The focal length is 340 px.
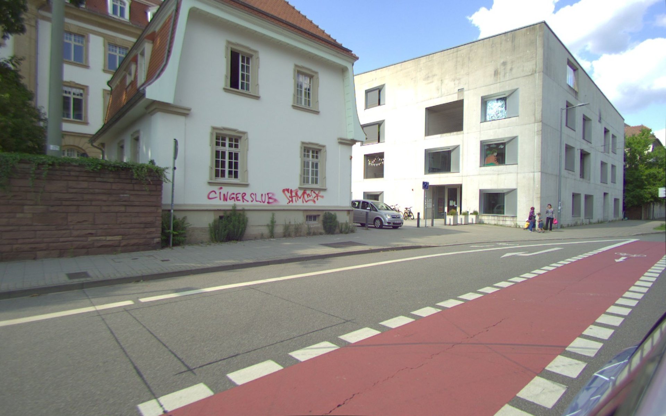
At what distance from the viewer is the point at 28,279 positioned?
6.40m

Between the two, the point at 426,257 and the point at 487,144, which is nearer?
the point at 426,257

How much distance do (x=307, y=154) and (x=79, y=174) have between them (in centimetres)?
865

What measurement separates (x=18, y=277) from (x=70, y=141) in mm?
24943

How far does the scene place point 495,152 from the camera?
26.0 m

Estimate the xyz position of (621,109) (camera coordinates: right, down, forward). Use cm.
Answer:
(3370, -1053, 3969)

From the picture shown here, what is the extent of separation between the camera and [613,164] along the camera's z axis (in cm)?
3738

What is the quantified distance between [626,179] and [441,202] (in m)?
33.6

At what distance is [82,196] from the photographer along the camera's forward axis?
8.80m

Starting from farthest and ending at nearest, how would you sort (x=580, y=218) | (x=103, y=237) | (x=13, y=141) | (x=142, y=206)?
(x=580, y=218)
(x=13, y=141)
(x=142, y=206)
(x=103, y=237)

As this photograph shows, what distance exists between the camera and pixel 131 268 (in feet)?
25.2

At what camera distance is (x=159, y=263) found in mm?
8259

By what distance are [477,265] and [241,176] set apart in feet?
27.8

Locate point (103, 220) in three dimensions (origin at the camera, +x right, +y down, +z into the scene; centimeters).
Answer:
(-599, 43, 915)

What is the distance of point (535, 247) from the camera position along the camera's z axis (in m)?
13.2

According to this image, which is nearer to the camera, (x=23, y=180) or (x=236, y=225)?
(x=23, y=180)

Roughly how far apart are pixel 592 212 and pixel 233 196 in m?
35.0

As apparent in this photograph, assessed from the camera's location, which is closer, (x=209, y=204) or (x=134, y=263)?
(x=134, y=263)

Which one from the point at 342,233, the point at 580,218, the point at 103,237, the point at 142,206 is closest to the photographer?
the point at 103,237

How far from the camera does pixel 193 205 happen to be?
37.7 ft

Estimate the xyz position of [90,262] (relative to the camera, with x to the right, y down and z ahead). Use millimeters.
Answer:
(-5583, 1325, 8076)

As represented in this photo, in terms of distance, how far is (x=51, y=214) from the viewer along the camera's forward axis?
845cm

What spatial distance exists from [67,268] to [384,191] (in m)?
28.3
